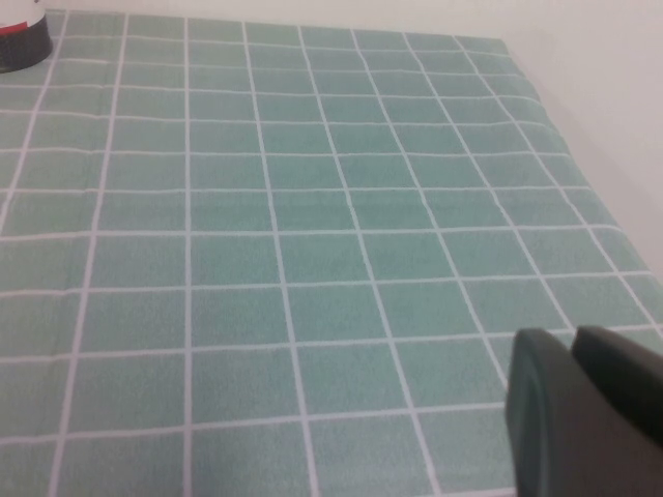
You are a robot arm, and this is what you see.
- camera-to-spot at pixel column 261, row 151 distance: 40.7 cm
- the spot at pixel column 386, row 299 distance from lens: 32.6 cm
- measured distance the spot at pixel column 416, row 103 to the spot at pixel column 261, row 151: 14.6 cm
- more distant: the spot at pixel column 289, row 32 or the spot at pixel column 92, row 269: the spot at pixel column 289, row 32
